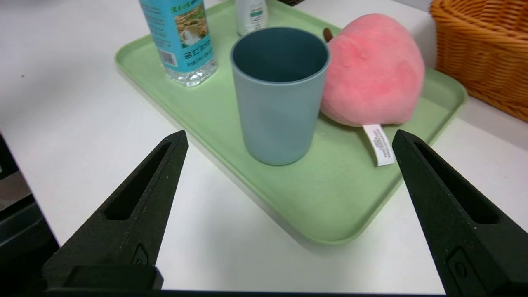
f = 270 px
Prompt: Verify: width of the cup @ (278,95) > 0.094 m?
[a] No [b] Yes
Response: [a] No

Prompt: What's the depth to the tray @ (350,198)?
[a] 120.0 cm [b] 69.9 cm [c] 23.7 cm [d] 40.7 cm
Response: [c] 23.7 cm

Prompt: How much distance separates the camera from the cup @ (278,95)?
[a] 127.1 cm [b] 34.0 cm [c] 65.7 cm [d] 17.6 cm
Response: [d] 17.6 cm

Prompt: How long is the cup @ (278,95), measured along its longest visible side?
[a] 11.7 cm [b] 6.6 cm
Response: [a] 11.7 cm

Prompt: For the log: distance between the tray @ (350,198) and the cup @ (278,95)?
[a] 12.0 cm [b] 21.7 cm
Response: [a] 12.0 cm

